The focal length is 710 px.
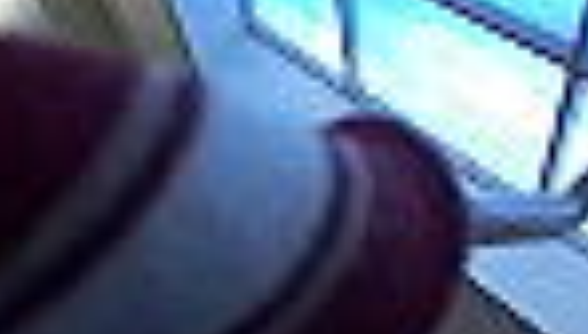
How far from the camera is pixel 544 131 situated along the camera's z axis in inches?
106.61

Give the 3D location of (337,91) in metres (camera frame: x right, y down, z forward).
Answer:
(0.178, -0.326, 3.130)

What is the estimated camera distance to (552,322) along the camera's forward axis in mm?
2796

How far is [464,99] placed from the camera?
282.7 centimetres

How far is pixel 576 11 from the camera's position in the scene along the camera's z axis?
2287 millimetres

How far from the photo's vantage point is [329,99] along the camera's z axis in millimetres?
3095

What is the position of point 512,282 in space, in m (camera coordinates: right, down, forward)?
(0.789, 0.422, 2.855)

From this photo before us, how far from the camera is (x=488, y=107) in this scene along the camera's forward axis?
9.122ft

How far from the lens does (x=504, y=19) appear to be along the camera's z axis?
8.006 ft

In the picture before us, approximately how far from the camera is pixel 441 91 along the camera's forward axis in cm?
286.6

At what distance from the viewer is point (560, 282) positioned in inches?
113.36
